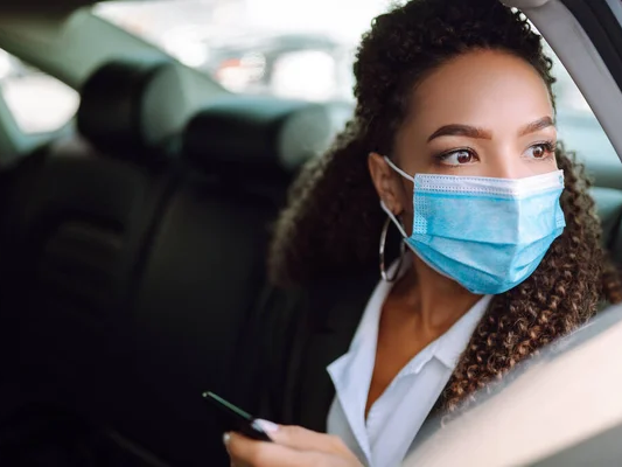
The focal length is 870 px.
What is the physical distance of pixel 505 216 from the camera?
101 cm

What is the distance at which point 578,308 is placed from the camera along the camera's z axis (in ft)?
3.32

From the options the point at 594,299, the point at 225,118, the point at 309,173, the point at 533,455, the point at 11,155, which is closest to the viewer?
the point at 533,455

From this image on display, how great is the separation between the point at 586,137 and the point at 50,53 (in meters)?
1.80

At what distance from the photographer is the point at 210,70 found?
2.46 metres

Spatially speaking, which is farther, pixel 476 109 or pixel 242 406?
pixel 242 406

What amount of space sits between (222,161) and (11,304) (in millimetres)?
887

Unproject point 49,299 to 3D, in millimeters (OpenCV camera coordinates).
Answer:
(-695, 175, 2315)

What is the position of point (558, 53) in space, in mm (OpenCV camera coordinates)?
(277, -202, 974)

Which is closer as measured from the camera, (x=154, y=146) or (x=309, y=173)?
(x=309, y=173)

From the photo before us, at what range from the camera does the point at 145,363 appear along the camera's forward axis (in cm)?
197

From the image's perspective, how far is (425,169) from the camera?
108 centimetres

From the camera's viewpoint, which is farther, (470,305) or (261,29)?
(261,29)

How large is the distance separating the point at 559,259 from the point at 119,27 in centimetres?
182

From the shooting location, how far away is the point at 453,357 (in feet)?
3.66

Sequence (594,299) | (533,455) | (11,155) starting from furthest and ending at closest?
(11,155) → (594,299) → (533,455)

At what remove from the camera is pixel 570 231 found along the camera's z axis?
1.07 m

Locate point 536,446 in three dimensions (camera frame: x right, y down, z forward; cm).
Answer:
(22, 21, 86)

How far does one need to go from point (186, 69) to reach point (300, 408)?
1200 millimetres

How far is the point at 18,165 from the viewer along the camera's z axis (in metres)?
2.62

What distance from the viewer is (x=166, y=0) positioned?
2.08 metres

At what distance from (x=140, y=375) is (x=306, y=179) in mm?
677

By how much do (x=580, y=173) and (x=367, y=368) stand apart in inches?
16.0
